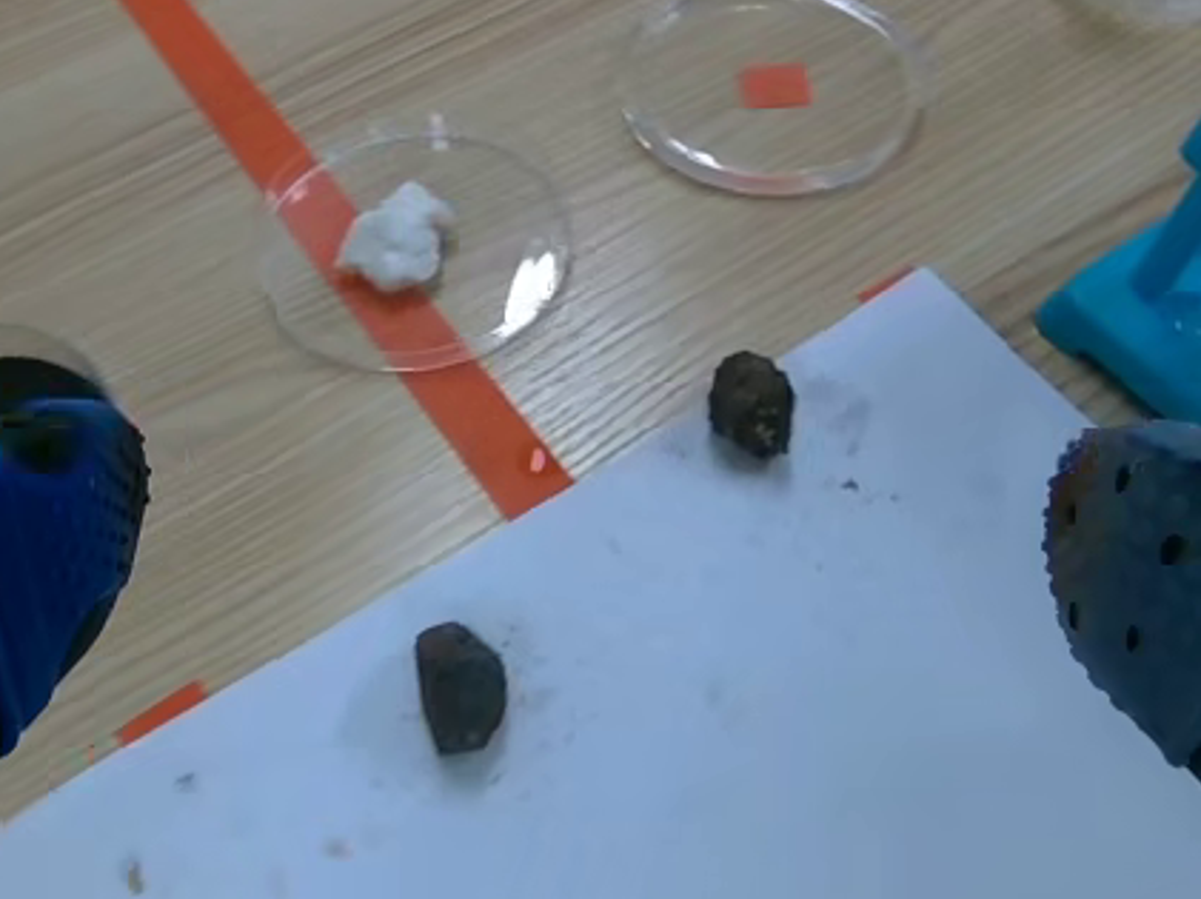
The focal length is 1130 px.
Operator: A caption banner slides in from one edge of the photo. From which edge, bottom or top, must it come to cover the dark stone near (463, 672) before the red square?
Robot: bottom
Operator: If this photo were flipped upside down, would the red square appear below the dark stone?
Robot: yes
Operator: Considering only the dark stone and the red square, is the red square in the background or the foreground?
Robot: the background
Operator: Suppose the frame were flipped horizontally; would the red square then be leftward of the dark stone?
Robot: yes
Operator: If this photo were flipped top to bottom, would the red square appear to the right or left of the dark stone?
Robot: right
